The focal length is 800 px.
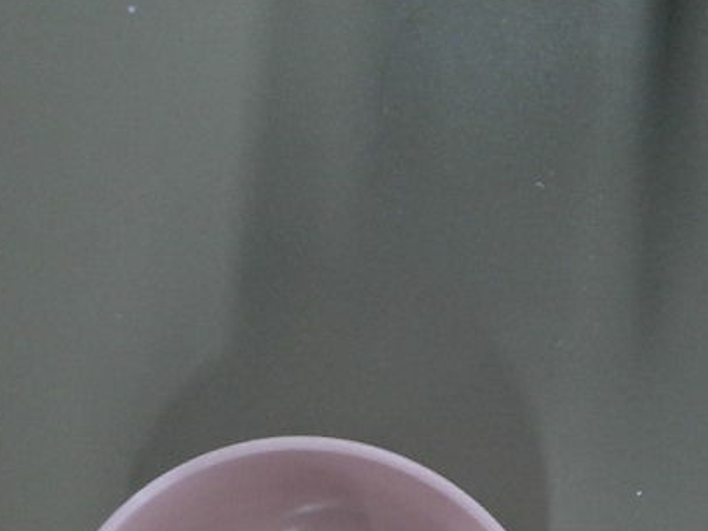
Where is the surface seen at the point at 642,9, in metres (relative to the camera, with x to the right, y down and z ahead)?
(0.091, -0.081, 0.252)

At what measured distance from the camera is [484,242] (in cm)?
25.4

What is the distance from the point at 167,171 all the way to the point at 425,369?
0.105 metres

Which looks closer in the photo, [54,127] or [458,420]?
[458,420]

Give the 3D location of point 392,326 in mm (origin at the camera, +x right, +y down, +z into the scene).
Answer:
(12, 19, 256)

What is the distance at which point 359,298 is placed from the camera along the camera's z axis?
0.847ft

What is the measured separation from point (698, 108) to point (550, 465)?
0.122m

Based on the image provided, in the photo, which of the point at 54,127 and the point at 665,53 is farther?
the point at 54,127

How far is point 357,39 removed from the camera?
0.264 m

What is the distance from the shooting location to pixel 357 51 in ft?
0.865

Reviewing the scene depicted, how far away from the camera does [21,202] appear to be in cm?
27.6

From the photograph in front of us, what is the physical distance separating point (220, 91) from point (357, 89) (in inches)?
1.75

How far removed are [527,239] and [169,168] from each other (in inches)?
4.62

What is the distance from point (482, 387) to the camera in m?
0.251

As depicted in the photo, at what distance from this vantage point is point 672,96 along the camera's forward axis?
249 mm

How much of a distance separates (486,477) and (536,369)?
3.8cm

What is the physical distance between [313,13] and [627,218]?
11.9 cm

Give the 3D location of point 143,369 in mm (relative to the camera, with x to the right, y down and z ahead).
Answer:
(-68, 34, 266)

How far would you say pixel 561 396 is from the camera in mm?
247

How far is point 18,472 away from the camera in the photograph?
0.270m
